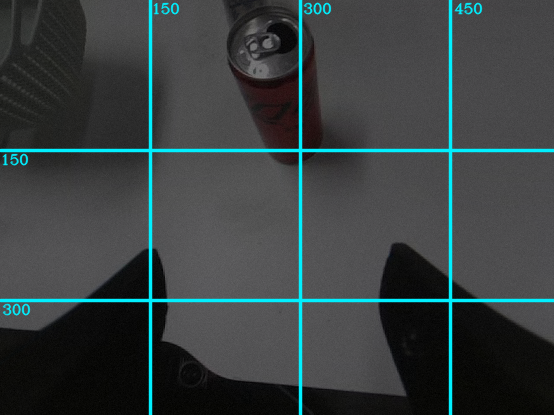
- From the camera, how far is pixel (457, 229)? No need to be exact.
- The depth is 34 cm.
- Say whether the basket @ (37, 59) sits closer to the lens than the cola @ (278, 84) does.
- Nope.
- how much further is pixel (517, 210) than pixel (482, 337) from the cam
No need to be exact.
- Depth difference is 26 cm.
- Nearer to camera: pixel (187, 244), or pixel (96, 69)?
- Pixel (187, 244), it seems.
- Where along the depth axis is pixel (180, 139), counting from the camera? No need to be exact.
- Its depth is about 39 cm.
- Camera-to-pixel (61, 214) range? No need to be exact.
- It's about 39 cm away.
